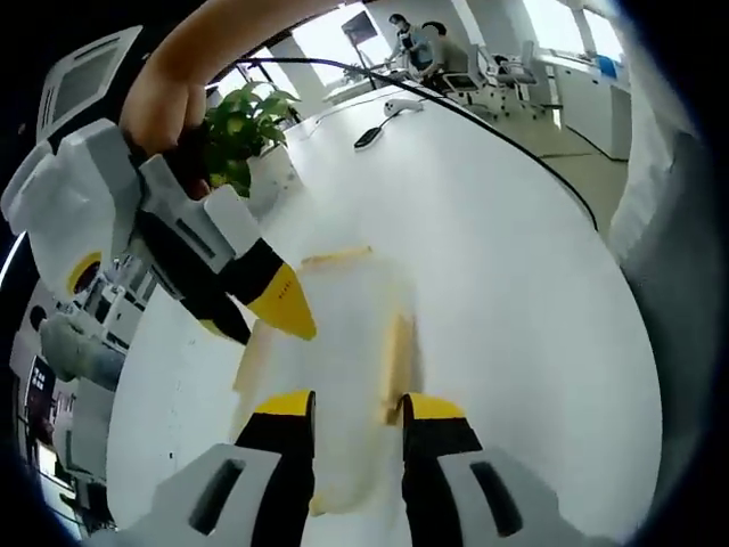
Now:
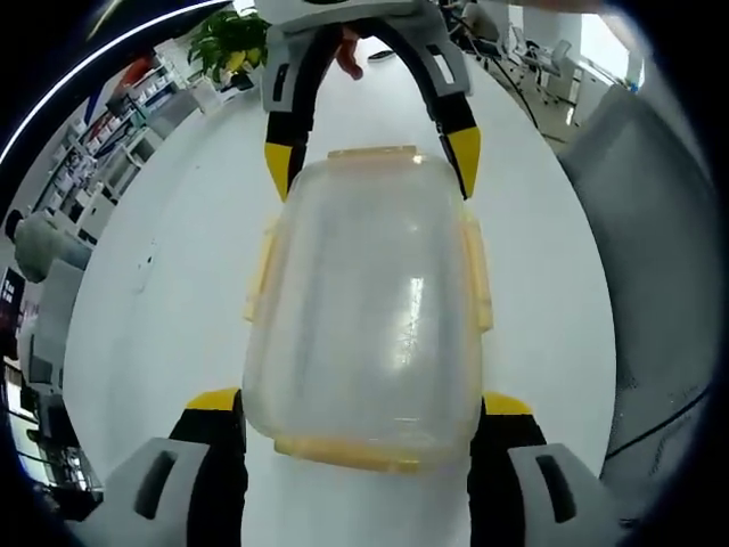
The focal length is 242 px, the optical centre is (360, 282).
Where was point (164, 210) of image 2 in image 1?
[172, 391]
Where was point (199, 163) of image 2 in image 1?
[194, 333]
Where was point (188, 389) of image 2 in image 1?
out of view
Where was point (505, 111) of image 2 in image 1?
[547, 206]
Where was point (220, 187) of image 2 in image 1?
[218, 393]
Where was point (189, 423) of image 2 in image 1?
on the gripper
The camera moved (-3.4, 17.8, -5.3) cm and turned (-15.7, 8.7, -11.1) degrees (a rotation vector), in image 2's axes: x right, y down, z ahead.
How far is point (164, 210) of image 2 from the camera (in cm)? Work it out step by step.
In image 1: (172, 391)
Lens distortion: too large to triangulate
Depth ≈ 32.8 cm
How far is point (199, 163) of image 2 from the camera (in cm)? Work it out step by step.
In image 1: (194, 333)
Lens distortion: too large to triangulate
Depth ≈ 36.7 cm
